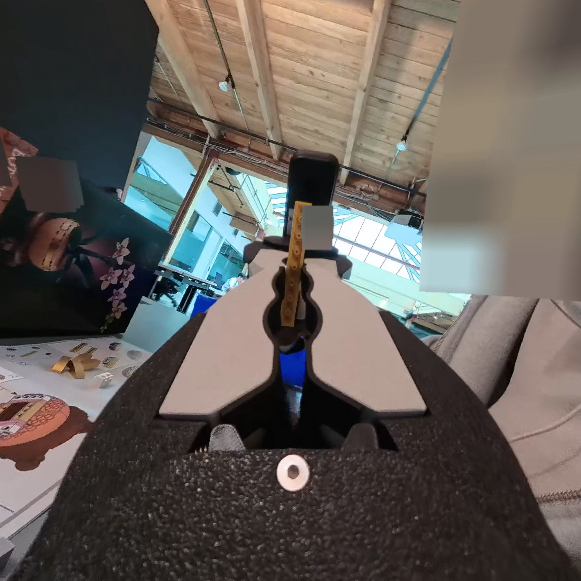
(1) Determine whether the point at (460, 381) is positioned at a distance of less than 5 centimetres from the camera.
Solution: No
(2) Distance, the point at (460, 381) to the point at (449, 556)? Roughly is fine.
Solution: 4 centimetres
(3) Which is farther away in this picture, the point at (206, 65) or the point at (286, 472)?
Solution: The point at (206, 65)
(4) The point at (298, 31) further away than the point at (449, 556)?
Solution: Yes
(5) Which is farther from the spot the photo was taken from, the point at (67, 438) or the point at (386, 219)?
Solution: The point at (386, 219)
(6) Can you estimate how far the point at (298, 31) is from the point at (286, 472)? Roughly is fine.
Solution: 375 centimetres
